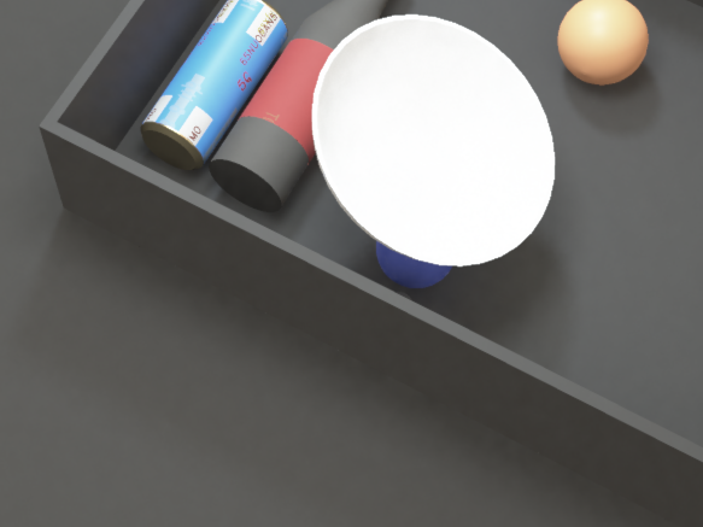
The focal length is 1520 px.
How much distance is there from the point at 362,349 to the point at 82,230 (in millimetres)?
226

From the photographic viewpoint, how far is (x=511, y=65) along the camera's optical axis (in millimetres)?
1053

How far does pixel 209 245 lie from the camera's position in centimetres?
102.7

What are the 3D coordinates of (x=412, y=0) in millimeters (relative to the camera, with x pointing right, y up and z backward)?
(48, 206, -1193)

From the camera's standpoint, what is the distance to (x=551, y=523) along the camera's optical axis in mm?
1024

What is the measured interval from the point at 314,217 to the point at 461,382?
18.2 cm

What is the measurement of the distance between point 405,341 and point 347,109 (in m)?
0.167

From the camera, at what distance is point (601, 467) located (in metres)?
1.008

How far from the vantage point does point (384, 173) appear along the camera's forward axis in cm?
104.5

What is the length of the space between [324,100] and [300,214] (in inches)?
4.93

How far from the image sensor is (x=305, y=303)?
40.45 inches

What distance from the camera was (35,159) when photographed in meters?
1.126

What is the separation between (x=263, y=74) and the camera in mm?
1137

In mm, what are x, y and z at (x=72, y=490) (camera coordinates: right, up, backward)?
(-188, -153, -1022)
